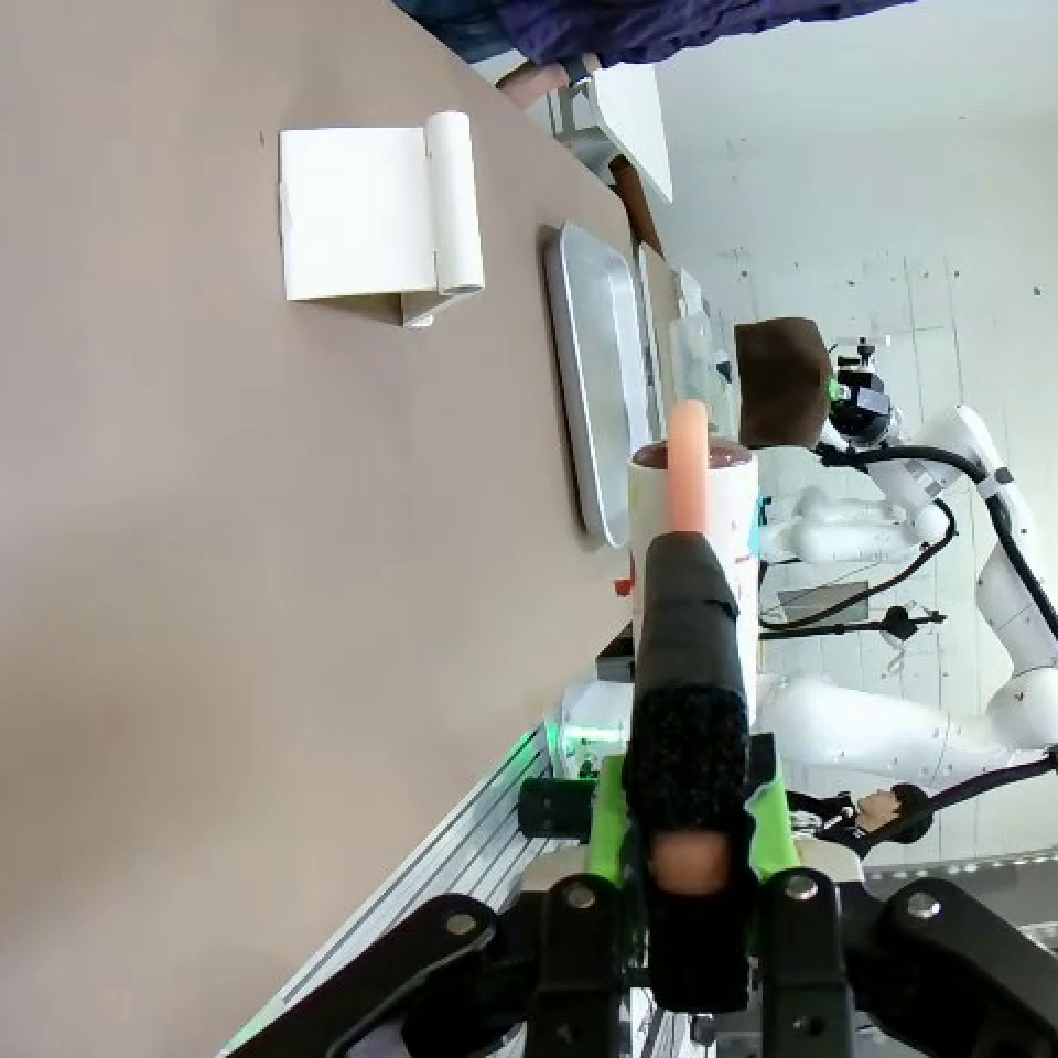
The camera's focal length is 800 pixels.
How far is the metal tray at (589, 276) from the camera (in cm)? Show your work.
Actual size ≈ 38.2 cm
Opposite edges: (583, 230), (627, 542)
Size in pixels = √((627 − 583)² + (542 − 230)²) = 315 px
Distance from the camera = focal length × actual size / size in pixels = 800 × 38.2 / 315 = 97.0 cm
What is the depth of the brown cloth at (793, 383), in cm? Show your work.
Actual size ≈ 10.4 cm
Opposite edges: (741, 385), (827, 382)
Size in pixels = √((827 − 741)² + (385 − 382)²) = 86 px
Distance from the camera = focal length × actual size / size in pixels = 800 × 10.4 / 86 = 96.7 cm
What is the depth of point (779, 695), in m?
1.057
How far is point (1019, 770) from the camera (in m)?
0.964
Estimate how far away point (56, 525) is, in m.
0.247
